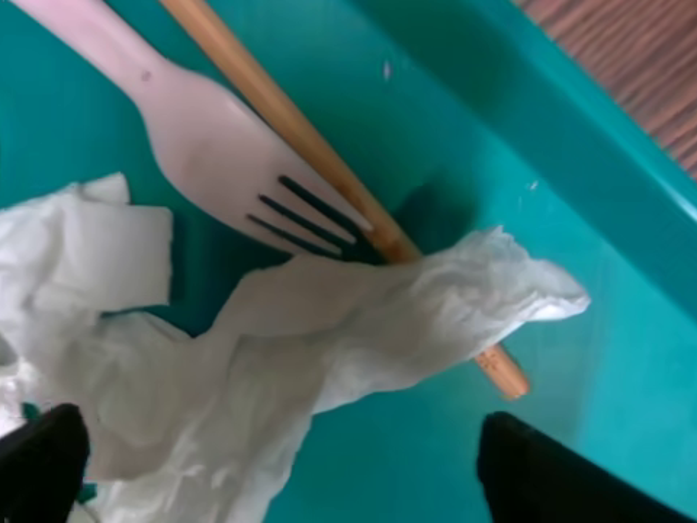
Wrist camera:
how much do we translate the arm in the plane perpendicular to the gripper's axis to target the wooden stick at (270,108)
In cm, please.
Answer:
0.2 centimetres to the left and 5.7 centimetres up
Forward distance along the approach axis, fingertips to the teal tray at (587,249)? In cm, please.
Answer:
2.9 centimetres
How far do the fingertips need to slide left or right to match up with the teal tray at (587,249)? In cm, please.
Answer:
7.1 centimetres to the right
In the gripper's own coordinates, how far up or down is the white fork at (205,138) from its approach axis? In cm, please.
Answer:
5.2 centimetres up
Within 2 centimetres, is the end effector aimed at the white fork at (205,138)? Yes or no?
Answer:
No
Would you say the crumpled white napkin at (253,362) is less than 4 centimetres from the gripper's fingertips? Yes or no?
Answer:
Yes
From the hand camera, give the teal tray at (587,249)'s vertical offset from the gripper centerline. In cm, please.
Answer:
2.7 centimetres up
